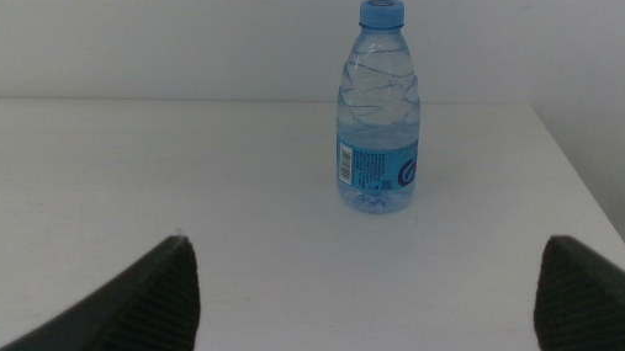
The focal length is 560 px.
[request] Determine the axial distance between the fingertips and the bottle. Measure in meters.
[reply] 0.288 m
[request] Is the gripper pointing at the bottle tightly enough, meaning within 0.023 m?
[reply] no
